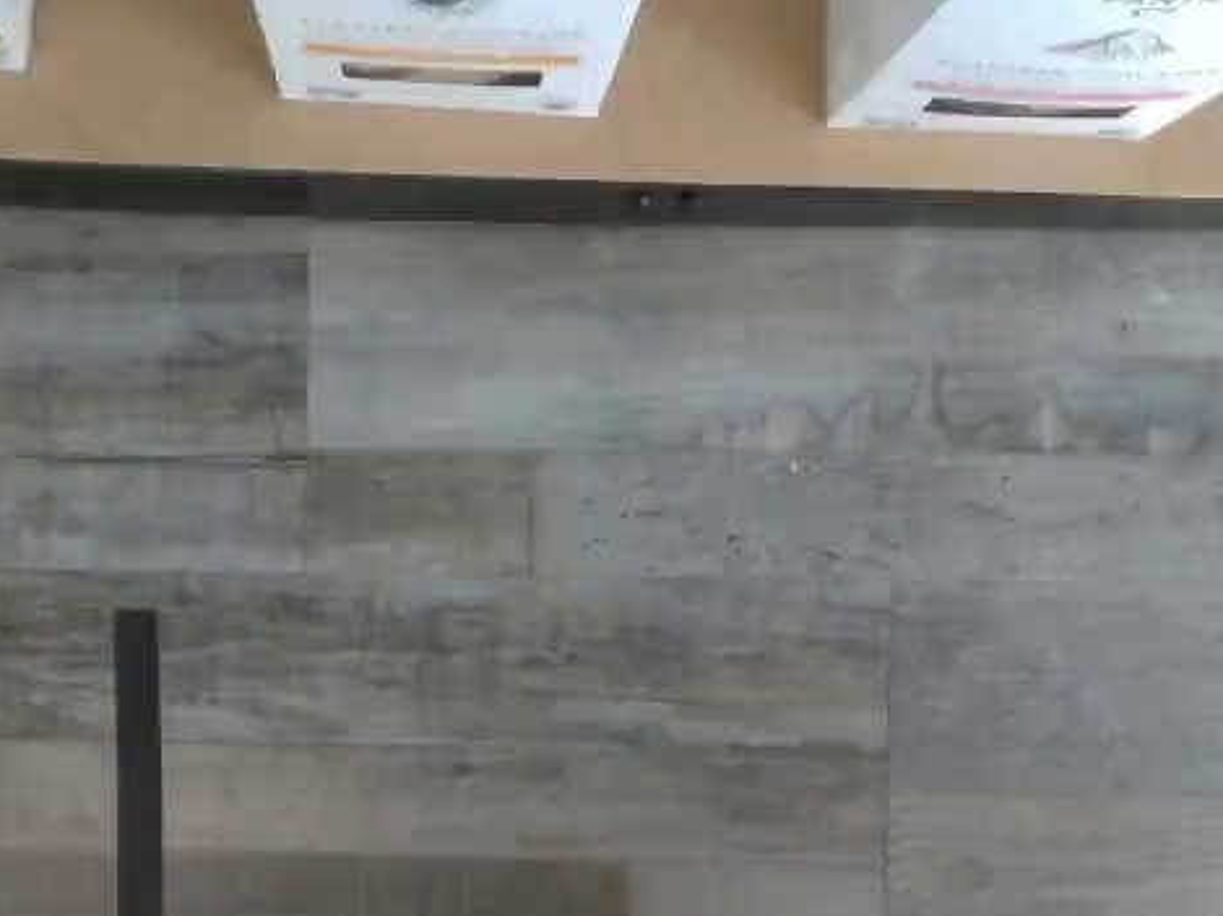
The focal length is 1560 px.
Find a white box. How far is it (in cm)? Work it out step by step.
Position in the image: (443, 29)
Endpoints: (264, 36), (628, 36)
Size in the image = 628 - 264 = 364 px
True size: about 11.9 cm
Distance from the camera = focal length * true size / size in the image = 1560 * 11.9 / 364 = 51.0 cm
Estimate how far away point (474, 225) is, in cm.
66.6
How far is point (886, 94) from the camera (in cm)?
54.3
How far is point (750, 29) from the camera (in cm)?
59.1
